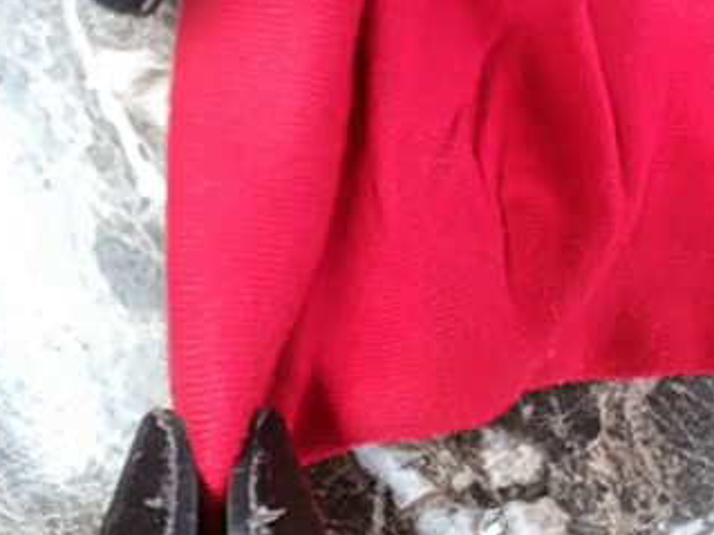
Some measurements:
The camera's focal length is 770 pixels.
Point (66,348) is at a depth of 10.4cm.
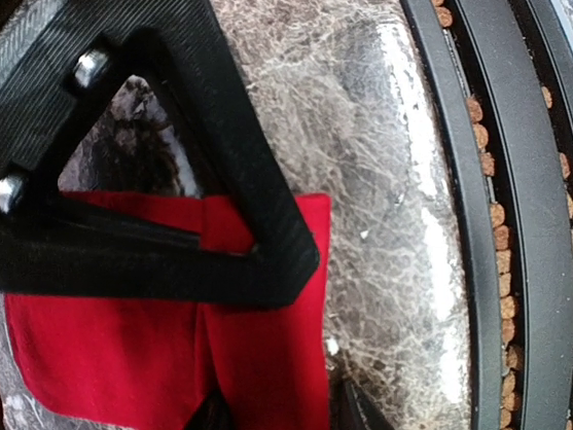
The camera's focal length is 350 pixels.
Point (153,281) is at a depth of 6.0cm.
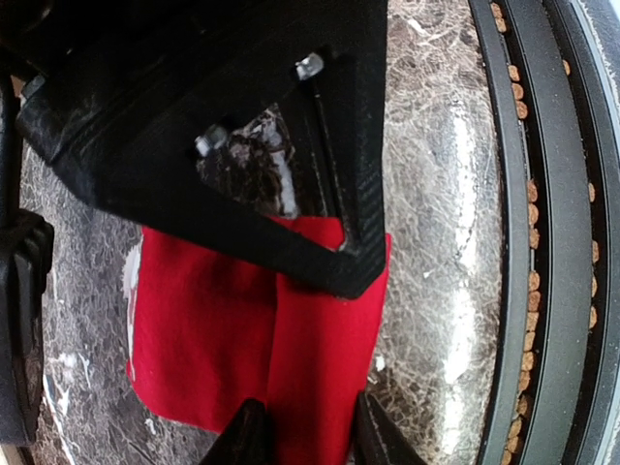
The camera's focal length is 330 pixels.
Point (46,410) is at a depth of 14.0cm.
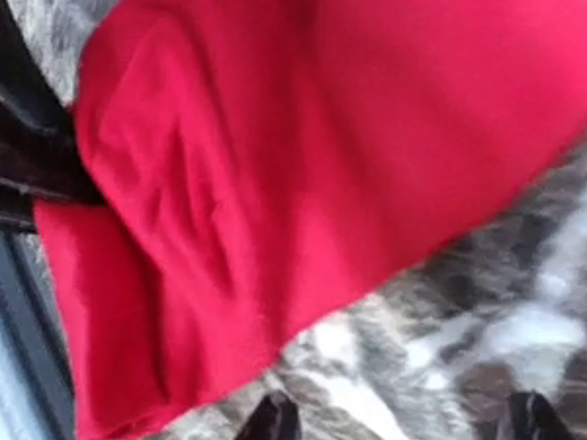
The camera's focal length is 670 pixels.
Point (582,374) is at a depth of 8.9cm.
